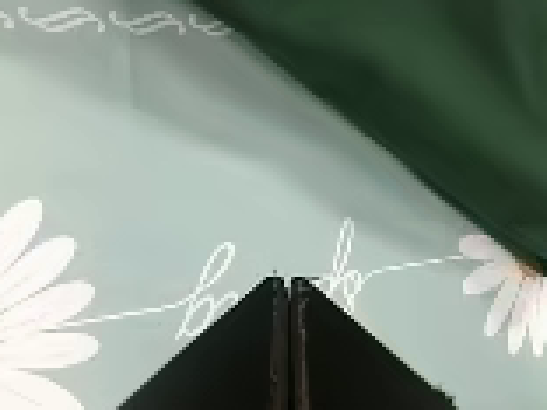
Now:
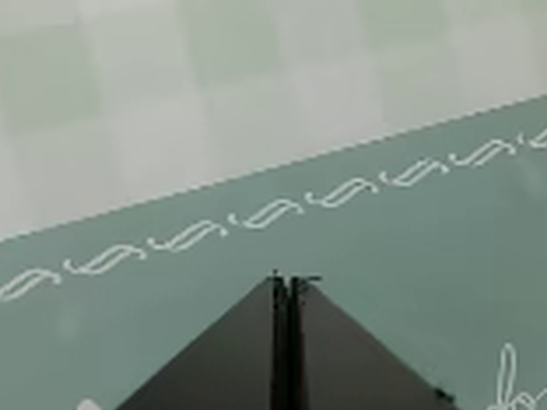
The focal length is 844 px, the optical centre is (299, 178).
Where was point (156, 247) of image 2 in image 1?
[22, 20]
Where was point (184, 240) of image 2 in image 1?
[54, 22]
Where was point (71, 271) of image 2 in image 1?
out of view
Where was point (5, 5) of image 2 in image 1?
out of view
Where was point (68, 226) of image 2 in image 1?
out of view
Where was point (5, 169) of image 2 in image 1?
out of view
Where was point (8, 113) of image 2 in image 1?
out of view
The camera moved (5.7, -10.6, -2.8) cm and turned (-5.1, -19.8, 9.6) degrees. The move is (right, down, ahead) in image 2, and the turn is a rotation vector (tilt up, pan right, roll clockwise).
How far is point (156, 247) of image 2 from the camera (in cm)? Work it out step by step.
Match in image 1: (22, 20)
Lens distortion: small
Corrected for the turn = (22, 20) rotated by (5.1, 19.8, -9.6) degrees = (292, -26)
Shift in y = -26 - 247 = -273 px
Pixels from centre = -26 - 178 = -204 px
Depth = (focal length * move down - pixels from centre * move ahead) / shift = (844 * (-10.6) - (-204) * (-2.8)) / (-273) = (-8946.4 - 571.2) / (-273) = -9517.6 / (-273) = 34.9 cm
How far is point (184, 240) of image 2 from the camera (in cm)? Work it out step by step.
Match in image 1: (54, 22)
Lens distortion: small
Corrected for the turn = (54, 22) rotated by (5.1, 19.8, -9.6) degrees = (321, -31)
Shift in y = -31 - 240 = -271 px
Pixels from centre = -31 - 178 = -209 px
Depth = (focal length * move down - pixels from centre * move ahead) / shift = (844 * (-10.6) - (-209) * (-2.8)) / (-271) = (-8946.4 - 585.2) / (-271) = -9531.6 / (-271) = 35.2 cm
